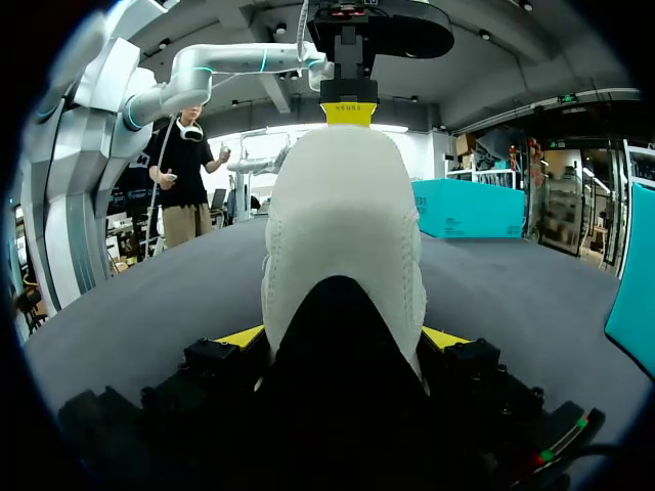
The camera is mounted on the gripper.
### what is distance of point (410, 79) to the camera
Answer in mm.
3194 millimetres

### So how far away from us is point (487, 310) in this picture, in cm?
15.9 centimetres

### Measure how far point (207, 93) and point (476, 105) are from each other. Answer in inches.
180.4 inches

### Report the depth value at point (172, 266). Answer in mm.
287 millimetres

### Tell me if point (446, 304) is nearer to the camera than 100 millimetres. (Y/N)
N

